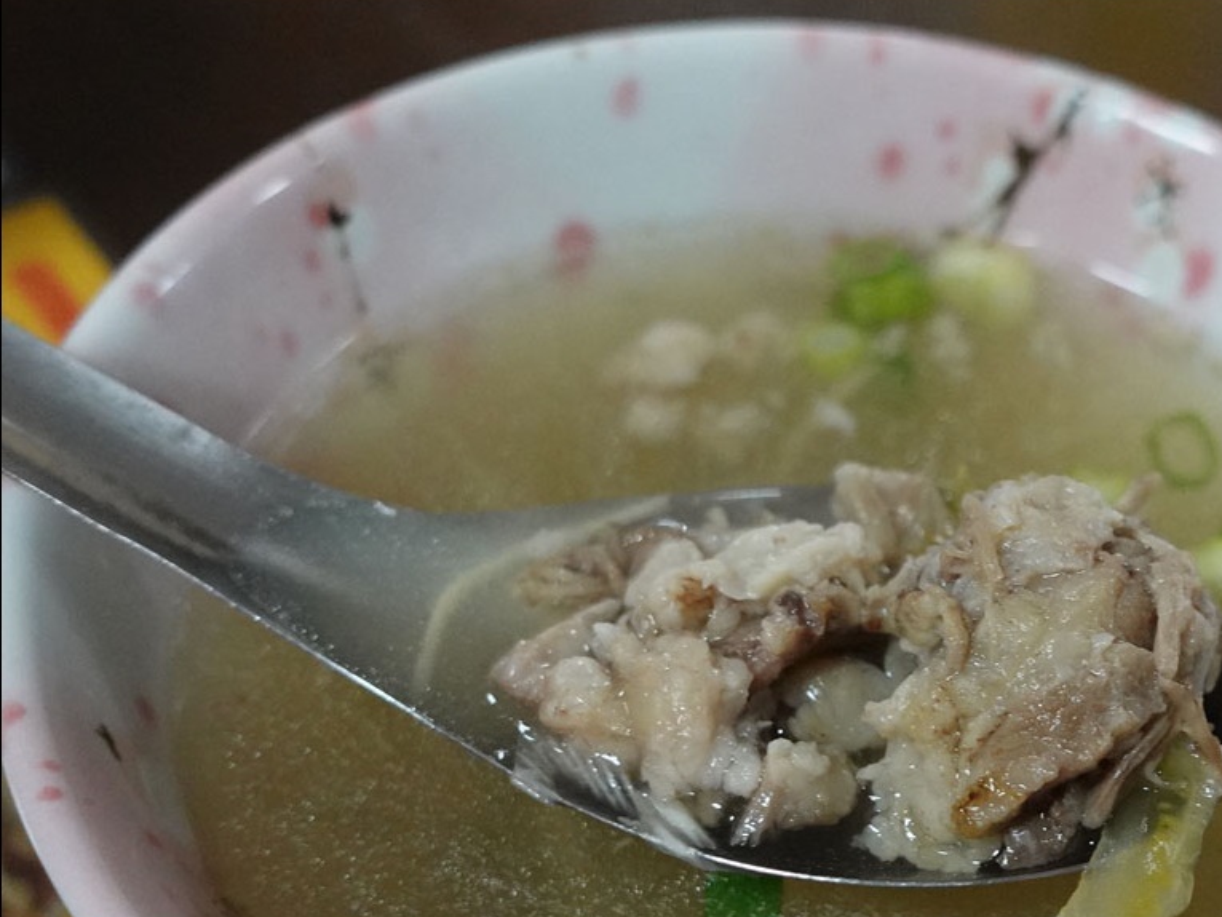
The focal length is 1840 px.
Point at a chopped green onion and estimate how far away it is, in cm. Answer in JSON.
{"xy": [984, 281], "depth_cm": 17.6}
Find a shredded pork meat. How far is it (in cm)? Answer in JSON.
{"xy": [888, 662], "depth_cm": 13.7}
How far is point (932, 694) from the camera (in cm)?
12.7
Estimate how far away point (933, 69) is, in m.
0.170
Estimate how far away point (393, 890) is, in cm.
13.7
